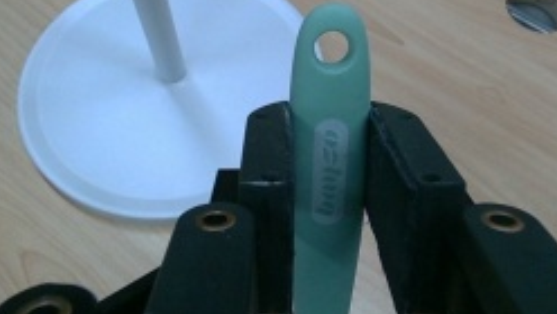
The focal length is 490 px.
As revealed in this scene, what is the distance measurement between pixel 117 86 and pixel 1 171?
8.9 centimetres

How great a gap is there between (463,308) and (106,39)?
32.7 cm

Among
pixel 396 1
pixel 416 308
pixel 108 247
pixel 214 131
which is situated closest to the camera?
pixel 416 308

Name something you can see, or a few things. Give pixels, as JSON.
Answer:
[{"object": "handle", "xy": [329, 68]}]

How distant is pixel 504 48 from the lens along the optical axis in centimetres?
35.8

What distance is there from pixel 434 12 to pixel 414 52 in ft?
0.151

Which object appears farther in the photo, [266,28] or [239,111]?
[266,28]

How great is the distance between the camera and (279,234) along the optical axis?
0.079m

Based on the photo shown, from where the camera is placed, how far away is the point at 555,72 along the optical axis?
34.8 cm

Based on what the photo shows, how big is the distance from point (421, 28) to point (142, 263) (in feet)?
0.846

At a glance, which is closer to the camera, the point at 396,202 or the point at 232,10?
the point at 396,202

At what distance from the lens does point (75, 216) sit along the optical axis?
0.300m

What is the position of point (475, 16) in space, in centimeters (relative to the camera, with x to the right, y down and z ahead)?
(15.4, -11.0, 37.1)

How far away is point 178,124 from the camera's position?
0.316m

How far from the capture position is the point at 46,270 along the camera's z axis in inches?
11.25

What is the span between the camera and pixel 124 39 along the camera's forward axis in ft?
1.131

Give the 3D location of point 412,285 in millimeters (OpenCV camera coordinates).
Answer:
(22, 21, 81)

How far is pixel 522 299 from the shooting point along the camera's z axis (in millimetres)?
56
